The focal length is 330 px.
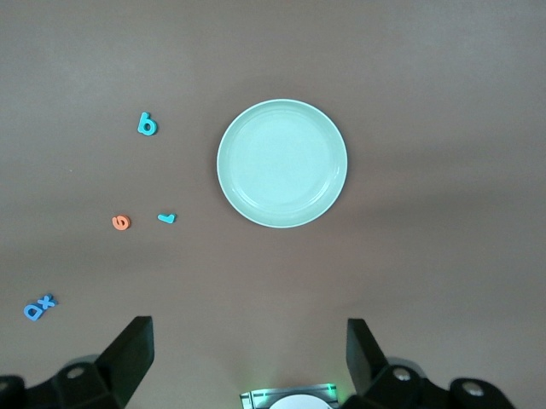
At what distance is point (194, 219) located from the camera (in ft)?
1.816

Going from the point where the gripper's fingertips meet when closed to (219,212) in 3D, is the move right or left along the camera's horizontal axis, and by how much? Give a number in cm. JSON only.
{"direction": "left", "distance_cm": 8.1}

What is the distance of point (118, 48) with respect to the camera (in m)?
0.472

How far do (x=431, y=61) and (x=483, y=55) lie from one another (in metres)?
0.076

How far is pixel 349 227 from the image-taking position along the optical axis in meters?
0.560

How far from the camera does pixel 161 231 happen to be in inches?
22.03

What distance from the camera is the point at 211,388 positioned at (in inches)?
26.14

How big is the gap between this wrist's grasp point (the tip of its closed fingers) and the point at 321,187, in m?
0.389

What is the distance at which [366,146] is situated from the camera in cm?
51.9

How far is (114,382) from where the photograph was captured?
0.114 metres

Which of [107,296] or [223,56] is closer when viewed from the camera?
[223,56]

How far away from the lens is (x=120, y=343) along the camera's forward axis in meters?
0.124

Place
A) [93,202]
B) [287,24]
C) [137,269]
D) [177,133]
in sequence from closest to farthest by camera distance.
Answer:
[287,24]
[177,133]
[93,202]
[137,269]

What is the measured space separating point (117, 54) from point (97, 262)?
1.134 ft

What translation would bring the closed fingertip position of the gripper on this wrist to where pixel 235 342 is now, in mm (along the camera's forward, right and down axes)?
(466, -64, 201)

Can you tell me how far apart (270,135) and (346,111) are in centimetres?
12.2

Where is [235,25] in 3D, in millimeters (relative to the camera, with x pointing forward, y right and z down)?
(465, -56, -256)

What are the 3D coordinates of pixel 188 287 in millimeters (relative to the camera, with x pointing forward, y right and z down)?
(593, -157, 147)

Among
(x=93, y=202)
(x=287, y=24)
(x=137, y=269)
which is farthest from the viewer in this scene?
(x=137, y=269)

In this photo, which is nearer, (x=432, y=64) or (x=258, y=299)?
(x=432, y=64)

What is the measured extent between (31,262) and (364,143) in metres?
0.606

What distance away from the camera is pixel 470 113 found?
0.504 metres

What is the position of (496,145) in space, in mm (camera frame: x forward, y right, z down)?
(518, 350, -96)

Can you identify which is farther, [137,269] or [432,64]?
[137,269]

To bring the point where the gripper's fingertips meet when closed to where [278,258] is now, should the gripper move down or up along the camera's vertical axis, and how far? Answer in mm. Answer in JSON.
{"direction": "down", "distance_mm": 32}

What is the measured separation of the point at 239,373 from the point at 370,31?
64.6cm

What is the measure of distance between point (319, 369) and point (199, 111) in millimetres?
532
